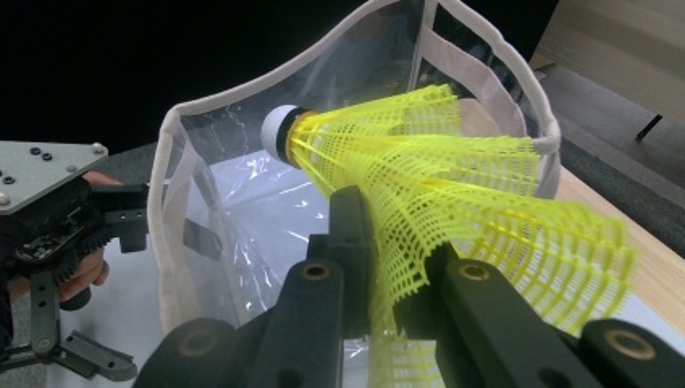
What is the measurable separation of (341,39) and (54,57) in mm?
833

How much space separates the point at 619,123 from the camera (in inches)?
61.10

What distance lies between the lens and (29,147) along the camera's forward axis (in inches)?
7.60

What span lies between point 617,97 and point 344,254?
6.972 ft

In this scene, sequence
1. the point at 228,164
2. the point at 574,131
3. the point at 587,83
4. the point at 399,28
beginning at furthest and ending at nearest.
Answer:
the point at 587,83 > the point at 574,131 > the point at 228,164 > the point at 399,28

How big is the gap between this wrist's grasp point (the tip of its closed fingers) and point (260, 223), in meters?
0.29

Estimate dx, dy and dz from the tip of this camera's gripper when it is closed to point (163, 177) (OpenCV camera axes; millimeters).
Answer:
(-112, -16, 91)

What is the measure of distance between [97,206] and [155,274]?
125mm

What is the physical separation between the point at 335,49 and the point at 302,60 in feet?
0.19

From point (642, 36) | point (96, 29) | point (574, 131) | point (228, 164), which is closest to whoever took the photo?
point (228, 164)

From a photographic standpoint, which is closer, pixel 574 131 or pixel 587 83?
pixel 574 131

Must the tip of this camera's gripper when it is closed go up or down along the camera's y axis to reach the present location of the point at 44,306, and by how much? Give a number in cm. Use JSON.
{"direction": "down", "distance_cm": 5.8}

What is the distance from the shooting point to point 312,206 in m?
0.40

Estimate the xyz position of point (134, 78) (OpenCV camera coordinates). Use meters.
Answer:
(-0.517, -0.287, 0.872)

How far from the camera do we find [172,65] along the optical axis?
89.5 cm

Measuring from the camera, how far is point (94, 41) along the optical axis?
78.7 centimetres

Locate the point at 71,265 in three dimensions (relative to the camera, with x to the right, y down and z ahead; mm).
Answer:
(-173, 47, 223)

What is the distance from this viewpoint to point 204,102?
0.21 meters

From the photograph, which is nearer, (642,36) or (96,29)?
(96,29)

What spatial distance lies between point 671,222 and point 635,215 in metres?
0.11

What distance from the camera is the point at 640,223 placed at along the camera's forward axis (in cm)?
120.9

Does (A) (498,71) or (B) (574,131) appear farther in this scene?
(B) (574,131)

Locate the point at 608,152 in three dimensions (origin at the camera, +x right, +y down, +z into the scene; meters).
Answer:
(1.101, -0.167, 1.439)

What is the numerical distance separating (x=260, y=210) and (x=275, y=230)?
0.03 m

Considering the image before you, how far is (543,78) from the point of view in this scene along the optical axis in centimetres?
181.1

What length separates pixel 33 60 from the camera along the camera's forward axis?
764mm

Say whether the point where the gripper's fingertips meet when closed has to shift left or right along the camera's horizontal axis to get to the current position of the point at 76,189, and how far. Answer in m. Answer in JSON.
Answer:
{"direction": "left", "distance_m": 0.170}
